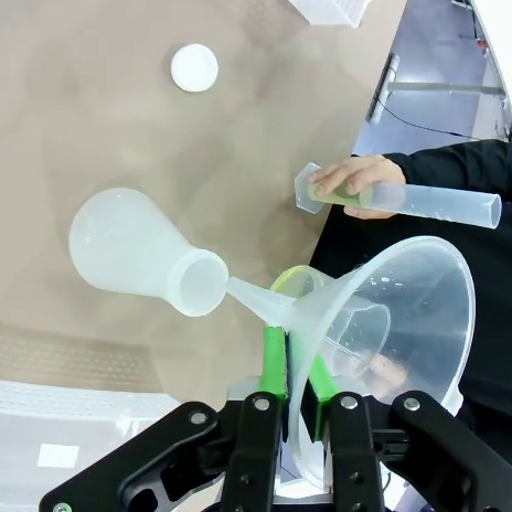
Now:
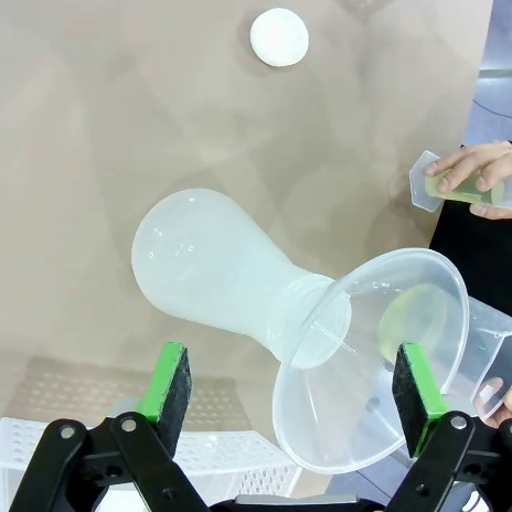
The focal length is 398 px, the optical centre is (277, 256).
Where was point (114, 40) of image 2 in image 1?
[64, 67]
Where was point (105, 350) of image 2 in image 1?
[46, 317]
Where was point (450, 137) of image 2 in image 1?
[340, 149]
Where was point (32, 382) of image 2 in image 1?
out of view
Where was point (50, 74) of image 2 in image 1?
[14, 93]
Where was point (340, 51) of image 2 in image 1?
[244, 78]
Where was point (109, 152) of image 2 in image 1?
[56, 158]
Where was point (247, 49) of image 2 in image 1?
[168, 77]
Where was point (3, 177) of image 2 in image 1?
out of view
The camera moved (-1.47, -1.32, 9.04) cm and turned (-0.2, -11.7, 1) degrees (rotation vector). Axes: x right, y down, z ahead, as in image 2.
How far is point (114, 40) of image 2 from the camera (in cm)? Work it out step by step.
Same point in image 1: (64, 67)
Lens distortion: too large to triangulate
Estimated depth: about 24.8 cm
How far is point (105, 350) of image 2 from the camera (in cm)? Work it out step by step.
Same point in image 1: (46, 317)
Lens distortion: too large to triangulate
Estimated depth: about 29.9 cm
